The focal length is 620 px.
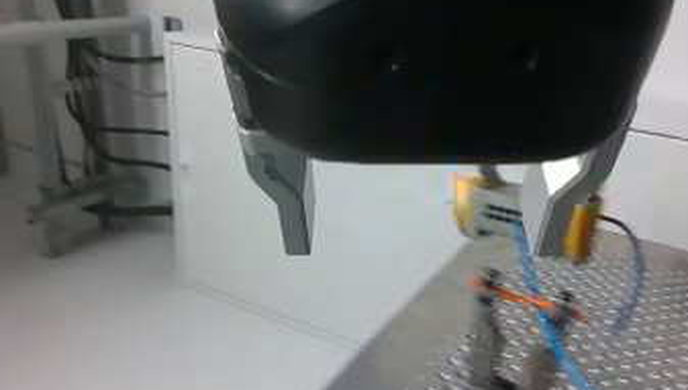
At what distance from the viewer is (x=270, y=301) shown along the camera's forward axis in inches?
65.48

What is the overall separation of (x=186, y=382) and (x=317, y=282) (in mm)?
380

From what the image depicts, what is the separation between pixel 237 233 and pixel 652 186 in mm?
1007

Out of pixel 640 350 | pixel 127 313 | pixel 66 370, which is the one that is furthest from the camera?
pixel 127 313

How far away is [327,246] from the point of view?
149.8 centimetres

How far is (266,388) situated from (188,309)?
0.396 meters

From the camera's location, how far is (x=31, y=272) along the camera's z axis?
73.19 inches

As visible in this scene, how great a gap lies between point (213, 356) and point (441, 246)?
2.084ft

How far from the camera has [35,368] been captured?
4.831 ft

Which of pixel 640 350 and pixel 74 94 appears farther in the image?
pixel 74 94

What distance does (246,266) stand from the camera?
1.664 metres

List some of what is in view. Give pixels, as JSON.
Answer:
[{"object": "clip post", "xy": [486, 344]}, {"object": "connector", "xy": [495, 211]}]

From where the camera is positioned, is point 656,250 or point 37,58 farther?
point 37,58

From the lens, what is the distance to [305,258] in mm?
1550

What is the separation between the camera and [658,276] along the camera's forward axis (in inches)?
23.83

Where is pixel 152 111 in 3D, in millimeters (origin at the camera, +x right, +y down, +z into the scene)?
(-599, -261, 1984)

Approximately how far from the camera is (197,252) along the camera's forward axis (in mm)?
1746

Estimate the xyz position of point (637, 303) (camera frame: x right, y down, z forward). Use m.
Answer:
(0.267, 0.098, 0.552)
